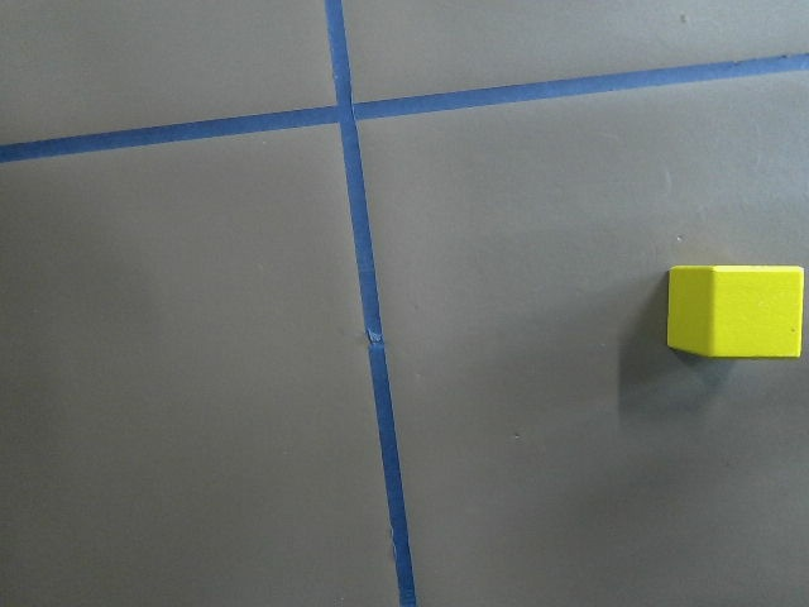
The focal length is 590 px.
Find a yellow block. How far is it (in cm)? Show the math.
Position in the image: (728, 310)
Opposite edges: (735, 266), (735, 357)
Size in the image = 357 - 266 = 91 px
Physical size ≈ 4.7 cm
Depth = focal length × physical size / size in the image = 590 × 4.7 / 91 = 30.5 cm
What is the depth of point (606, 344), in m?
0.354
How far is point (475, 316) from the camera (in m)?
0.351
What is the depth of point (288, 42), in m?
0.341
